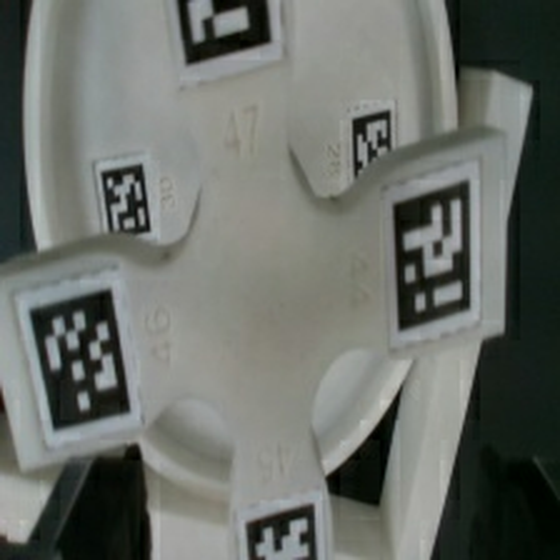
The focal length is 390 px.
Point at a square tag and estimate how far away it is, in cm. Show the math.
Location: (433, 223)
Edges: (388, 255), (478, 255)
Apparent size = 478 − 388 = 90 px
Actual size ≈ 2.4 cm
Distance from the camera = focal length × actual size / apparent size = 390 × 2.4 / 90 = 10.4 cm
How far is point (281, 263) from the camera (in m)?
0.097
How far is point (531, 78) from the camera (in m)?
0.212
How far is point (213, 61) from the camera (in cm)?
8.7
